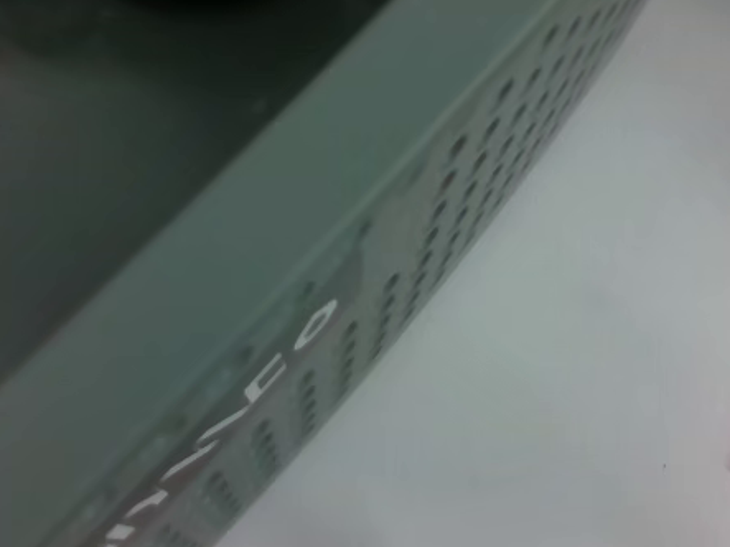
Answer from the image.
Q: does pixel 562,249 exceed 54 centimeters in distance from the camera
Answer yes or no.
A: no
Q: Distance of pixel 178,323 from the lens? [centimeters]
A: Depth: 7.1 centimeters.
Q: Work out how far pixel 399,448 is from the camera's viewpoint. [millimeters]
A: Its depth is about 227 millimeters.
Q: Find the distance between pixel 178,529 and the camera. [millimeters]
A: Approximately 150 millimeters.
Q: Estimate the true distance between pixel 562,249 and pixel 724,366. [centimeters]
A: Roughly 4.5 centimeters.
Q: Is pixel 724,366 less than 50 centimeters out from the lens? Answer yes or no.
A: yes
